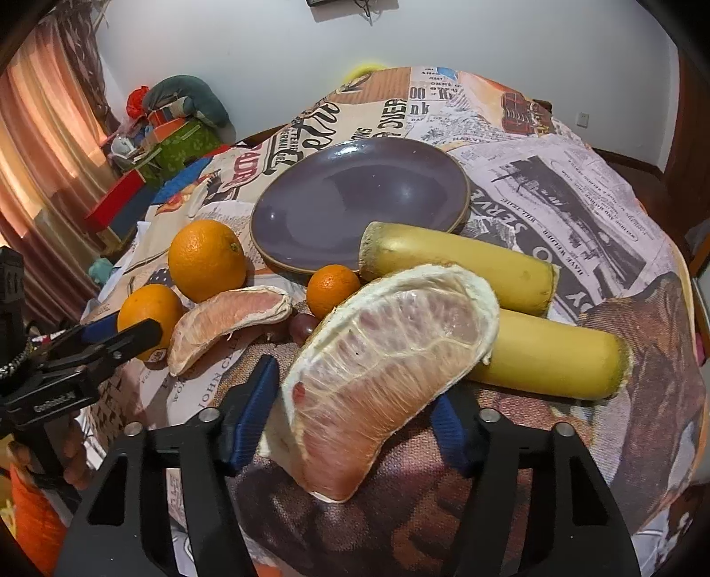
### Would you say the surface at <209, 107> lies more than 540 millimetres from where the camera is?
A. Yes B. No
A.

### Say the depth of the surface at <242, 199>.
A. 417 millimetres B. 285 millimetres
B.

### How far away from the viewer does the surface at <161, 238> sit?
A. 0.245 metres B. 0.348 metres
B.

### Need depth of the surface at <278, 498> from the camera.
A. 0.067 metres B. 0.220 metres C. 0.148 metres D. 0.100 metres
D.

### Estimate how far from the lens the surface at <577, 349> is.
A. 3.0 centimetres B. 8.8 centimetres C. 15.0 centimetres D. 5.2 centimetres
B.

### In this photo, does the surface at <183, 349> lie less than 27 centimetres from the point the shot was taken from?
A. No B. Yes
B.

